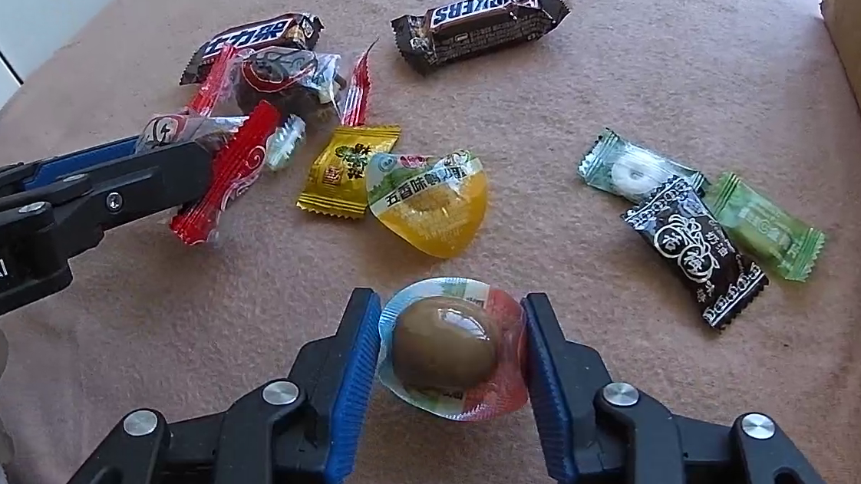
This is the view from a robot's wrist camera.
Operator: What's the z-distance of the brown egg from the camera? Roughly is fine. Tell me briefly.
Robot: 10cm.
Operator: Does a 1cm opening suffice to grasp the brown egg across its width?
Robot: No.
